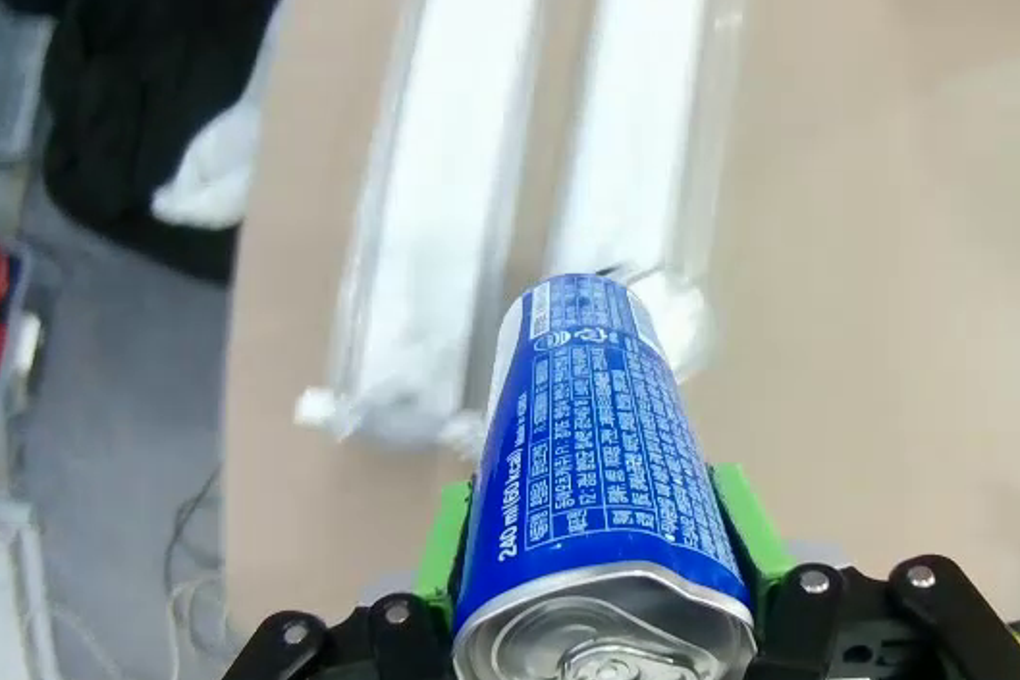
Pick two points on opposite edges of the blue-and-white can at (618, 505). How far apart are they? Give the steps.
Physical size ~ 4.6 cm
Endpoints: (466, 515), (719, 500)
Size in the image = sqrt((719 - 466)**2 + (515 - 500)**2) = 253 px
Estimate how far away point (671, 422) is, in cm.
14.0
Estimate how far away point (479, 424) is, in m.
0.435
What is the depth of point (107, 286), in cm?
123.9
